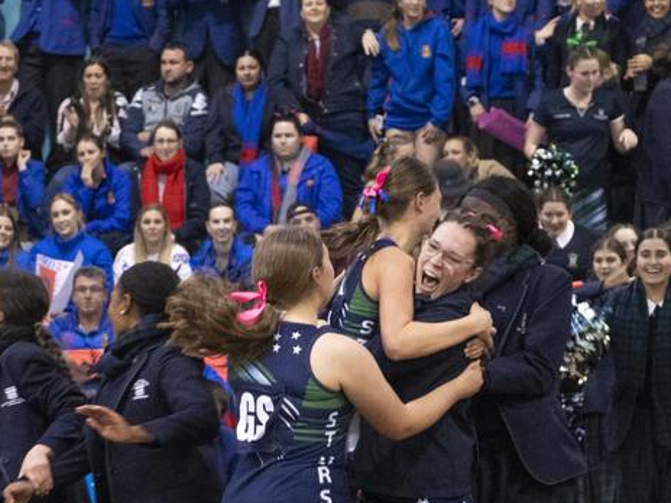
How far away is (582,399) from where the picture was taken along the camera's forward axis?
11.1m

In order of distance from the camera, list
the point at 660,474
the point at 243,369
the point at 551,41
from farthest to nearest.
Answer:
the point at 551,41 → the point at 660,474 → the point at 243,369

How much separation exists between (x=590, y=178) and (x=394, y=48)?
1.99 m

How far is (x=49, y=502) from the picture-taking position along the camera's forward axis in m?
6.81

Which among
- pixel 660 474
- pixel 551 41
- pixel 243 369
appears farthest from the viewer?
pixel 551 41

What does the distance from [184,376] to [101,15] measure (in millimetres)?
11470

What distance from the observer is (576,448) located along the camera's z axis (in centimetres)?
677

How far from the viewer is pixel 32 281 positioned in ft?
23.1

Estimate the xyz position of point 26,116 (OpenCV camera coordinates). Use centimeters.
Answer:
(-239, -105, 1745)

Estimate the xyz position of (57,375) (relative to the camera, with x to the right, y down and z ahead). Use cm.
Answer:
(-84, 37, 684)

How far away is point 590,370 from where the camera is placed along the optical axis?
10447 mm

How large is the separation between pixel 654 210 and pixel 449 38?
6.57 feet

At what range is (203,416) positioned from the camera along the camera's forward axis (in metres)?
6.44

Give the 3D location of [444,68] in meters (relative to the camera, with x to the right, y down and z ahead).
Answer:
(0.77, -1.29, 15.98)

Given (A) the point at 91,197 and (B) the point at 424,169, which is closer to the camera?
(B) the point at 424,169

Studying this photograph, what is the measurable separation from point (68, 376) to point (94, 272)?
679cm

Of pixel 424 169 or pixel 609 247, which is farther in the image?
pixel 609 247

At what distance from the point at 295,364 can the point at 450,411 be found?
0.65 m

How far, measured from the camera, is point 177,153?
1594 cm

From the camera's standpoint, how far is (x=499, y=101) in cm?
1598

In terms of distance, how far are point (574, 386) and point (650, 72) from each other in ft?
19.3

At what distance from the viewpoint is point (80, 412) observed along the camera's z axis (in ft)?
20.3
